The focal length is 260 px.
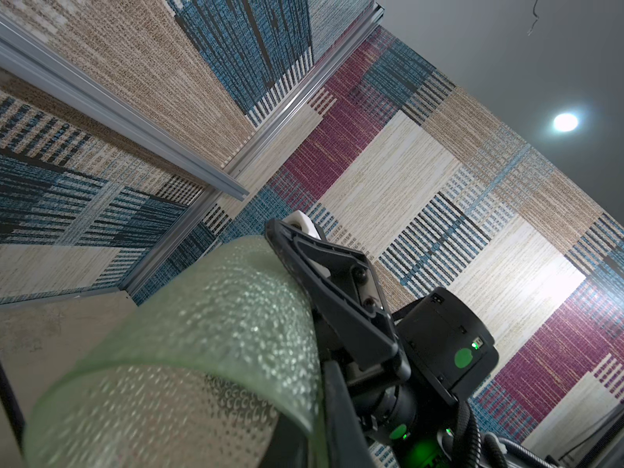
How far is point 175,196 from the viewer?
2.040 ft

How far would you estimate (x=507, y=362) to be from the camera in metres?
0.598

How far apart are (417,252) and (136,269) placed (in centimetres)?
71.3

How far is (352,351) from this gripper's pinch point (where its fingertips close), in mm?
37

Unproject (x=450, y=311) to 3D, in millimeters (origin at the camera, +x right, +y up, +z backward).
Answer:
(107, -55, -202)

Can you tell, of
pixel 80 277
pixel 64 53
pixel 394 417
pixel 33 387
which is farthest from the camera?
pixel 80 277

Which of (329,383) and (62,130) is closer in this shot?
(329,383)

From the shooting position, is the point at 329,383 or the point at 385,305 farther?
the point at 385,305

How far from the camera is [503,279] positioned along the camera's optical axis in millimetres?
603

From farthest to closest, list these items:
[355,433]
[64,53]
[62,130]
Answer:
[62,130] → [64,53] → [355,433]

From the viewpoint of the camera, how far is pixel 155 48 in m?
0.352

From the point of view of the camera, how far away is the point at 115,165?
0.447 metres

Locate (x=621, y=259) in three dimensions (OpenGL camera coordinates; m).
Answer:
(0.694, -0.053, -0.577)

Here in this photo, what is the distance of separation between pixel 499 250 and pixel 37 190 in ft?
2.848

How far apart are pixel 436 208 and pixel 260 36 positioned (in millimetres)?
508

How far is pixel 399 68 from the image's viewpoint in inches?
26.18

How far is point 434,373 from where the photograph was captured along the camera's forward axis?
0.195m

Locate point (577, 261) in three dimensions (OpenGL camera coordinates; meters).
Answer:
(0.604, -0.059, -0.587)

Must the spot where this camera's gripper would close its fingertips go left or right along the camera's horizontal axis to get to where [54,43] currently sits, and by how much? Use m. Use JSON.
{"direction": "left", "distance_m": 0.276}

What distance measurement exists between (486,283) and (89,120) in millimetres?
798

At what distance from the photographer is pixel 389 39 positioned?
67.5cm

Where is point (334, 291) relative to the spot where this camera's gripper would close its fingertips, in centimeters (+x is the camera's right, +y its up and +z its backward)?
(1.0, 2.2, -3.1)

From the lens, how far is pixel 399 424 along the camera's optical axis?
0.194m

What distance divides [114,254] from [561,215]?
3.374ft

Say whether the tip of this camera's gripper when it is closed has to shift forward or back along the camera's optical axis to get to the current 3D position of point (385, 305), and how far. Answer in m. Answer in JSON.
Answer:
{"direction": "forward", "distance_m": 0.054}

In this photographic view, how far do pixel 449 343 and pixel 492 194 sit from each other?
21.92 inches

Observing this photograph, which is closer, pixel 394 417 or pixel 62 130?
pixel 394 417
